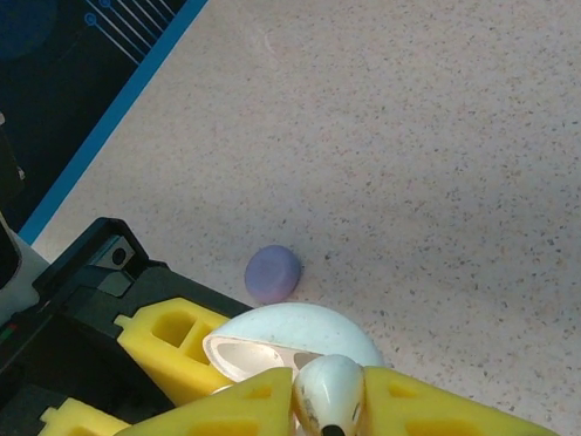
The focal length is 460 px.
How far are the speckled table located at [508, 113] and the point at [1, 419] from each other? No need to be exact.
37 centimetres.
From the camera, how far is the small pale purple rounded case located at [272, 272]? No need to be exact.
38 centimetres.
Checking: how far is the point at [79, 299] from my camera right now? No need to be exact.
13 centimetres.
If I'm looking through this camera, how far away is the open case located at [299, 341]? No need to be exact.
10 centimetres.
please estimate depth for the speckled table located at [508, 113]
No need to be exact.
35 centimetres.
How far does the point at [496, 383] lie from the point of view of this shot? No need to be exact.
27 centimetres.
